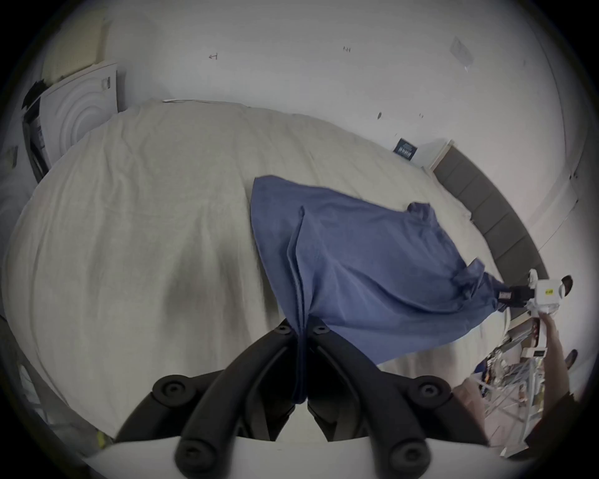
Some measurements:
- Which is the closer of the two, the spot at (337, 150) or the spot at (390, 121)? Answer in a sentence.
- The spot at (337, 150) is the nearer one.
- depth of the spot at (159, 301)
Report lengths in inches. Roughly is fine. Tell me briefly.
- Around 6in.
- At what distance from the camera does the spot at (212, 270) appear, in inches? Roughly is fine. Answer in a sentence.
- It's 8in away.
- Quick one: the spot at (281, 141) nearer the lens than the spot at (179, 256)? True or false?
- False.
